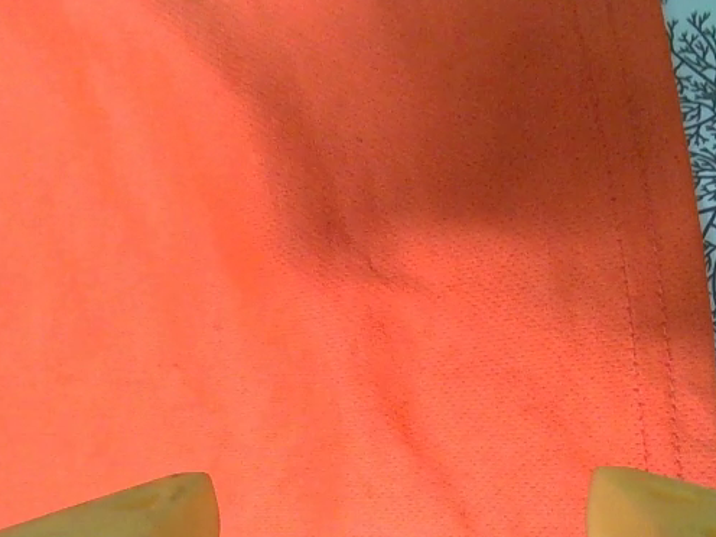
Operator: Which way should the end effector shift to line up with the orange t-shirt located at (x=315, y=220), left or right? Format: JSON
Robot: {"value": "left"}
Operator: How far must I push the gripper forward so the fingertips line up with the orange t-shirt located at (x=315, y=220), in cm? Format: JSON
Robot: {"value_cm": 7.6}
